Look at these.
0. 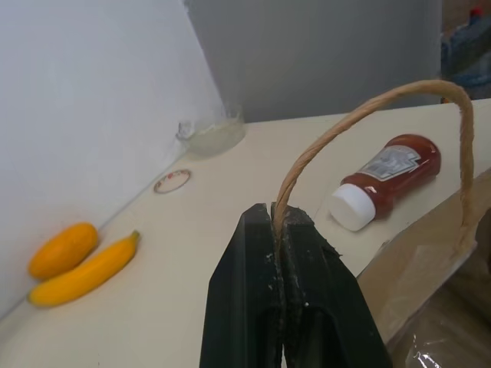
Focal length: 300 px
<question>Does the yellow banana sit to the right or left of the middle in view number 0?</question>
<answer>left</answer>
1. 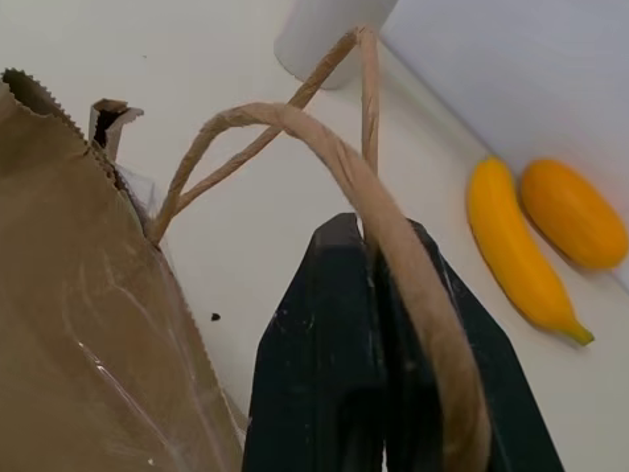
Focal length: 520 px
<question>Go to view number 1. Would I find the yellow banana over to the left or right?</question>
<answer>right</answer>
